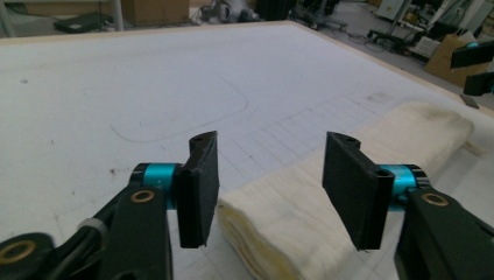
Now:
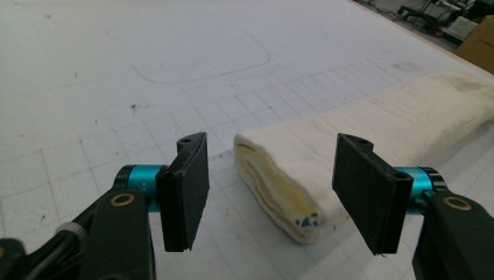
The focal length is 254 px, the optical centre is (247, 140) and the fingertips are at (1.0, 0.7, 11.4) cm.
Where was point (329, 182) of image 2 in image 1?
[310, 243]
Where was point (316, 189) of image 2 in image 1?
[298, 255]
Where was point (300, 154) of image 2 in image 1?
[281, 212]
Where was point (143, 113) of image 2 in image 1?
[123, 178]
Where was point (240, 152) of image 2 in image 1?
[222, 213]
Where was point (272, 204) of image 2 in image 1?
[257, 268]
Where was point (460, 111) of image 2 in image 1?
[432, 143]
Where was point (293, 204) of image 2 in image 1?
[277, 268]
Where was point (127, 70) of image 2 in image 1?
[106, 131]
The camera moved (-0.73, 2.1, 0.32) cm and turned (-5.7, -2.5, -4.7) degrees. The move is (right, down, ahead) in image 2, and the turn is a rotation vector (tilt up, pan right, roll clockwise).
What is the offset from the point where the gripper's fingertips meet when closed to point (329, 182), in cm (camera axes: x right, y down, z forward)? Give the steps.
Match in image 1: (310, 243)
Lens distortion: small
With the camera's turn undone = (310, 243) rotated by (5.7, 2.5, 4.7) degrees = (312, 221)
Parallax in y = 221 - 182 = 39 px
Pixels from centre = 221 - 140 = 81 px
Depth = (focal length * move down - pixels from centre * move ahead) / parallax = (254 * 2.1 - 81 * 0.32) / 39 = (533.4 - 25.92) / 39 = 507.48 / 39 = 13.0 cm
Right of the camera = (x - centre x) * depth / focal length = (329 - 247) * 13.0 / 254 = 4.2 cm
Down from the camera = (y - centre y) * depth / focal length = (182 - 140) * 13.0 / 254 = 2.1 cm
From the fingertips = (right, down, depth) - fingertips = (4.2, 2.1, 13.0) - (1.0, 0.7, 11.4) = (3.2, 1.4, 1.6) cm
Would the fingertips close on that exact spot? no
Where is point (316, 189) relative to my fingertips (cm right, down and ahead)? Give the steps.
Match in image 1: (298, 255)
Lens distortion: small
With the camera's turn undone = (298, 255) rotated by (5.7, 2.5, 4.7) degrees = (299, 231)
Parallax in y = 231 - 189 = 42 px
Pixels from centre = 231 - 140 = 91 px
Depth = (focal length * move down - pixels from centre * move ahead) / parallax = (254 * 2.1 - 91 * 0.32) / 42 = (533.4 - 29.12) / 42 = 504.28 / 42 = 12.0 cm
Right of the camera = (x - centre x) * depth / focal length = (316 - 247) * 12.0 / 254 = 3.3 cm
Down from the camera = (y - centre y) * depth / focal length = (189 - 140) * 12.0 / 254 = 2.3 cm
From the fingertips = (right, down, depth) - fingertips = (3.3, 2.3, 12.0) - (1.0, 0.7, 11.4) = (2.3, 1.6, 0.6) cm
Would the fingertips close on that exact spot? maybe
